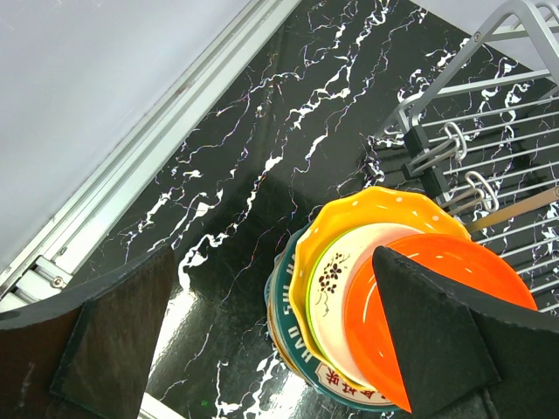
(1) Which way should the end effector shift to line up with the orange plate at (455,257), left or right?
Solution: right
(2) How far does the arm still need to advance before the fingertips are even with the orange plate at (455,257)? In m, please. Just the number.
Solution: 0.08
(3) lateral offset of the teal plate at (325,379) from the gripper fingers? In m, please.
Solution: 0.04 right
